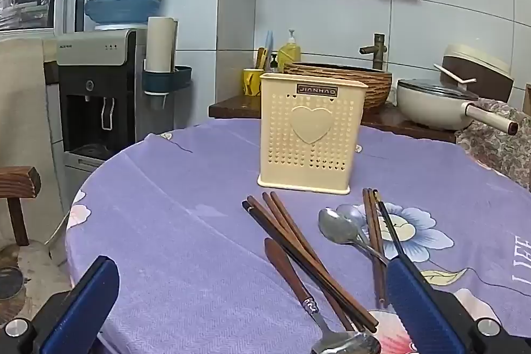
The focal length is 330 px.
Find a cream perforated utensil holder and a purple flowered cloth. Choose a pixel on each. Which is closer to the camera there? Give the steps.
Cream perforated utensil holder: at (311, 117), depth: about 42.5 cm
Purple flowered cloth: at (207, 340), depth: about 20.9 cm
Comparison: 20.9 < 42.5
Closer to the camera: purple flowered cloth
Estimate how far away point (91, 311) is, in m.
0.081
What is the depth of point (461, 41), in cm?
113.1
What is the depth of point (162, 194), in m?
0.427
